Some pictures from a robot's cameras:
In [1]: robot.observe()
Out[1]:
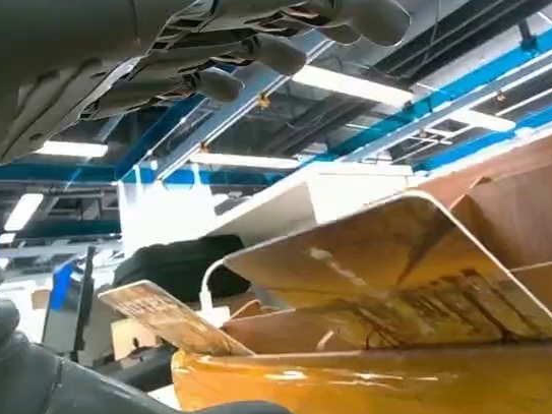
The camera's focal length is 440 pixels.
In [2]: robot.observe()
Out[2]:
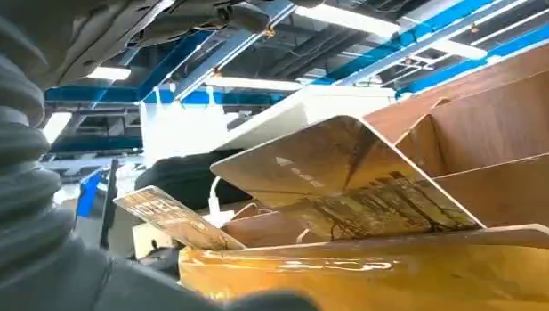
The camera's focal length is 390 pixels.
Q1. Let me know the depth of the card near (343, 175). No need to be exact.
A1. 9 cm.

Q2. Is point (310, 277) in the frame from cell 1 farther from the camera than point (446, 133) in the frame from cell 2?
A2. Nope.

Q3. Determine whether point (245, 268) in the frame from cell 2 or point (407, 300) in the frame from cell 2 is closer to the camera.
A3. Point (407, 300) in the frame from cell 2.

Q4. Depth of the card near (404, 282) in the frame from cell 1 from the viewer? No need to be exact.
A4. 8 cm.

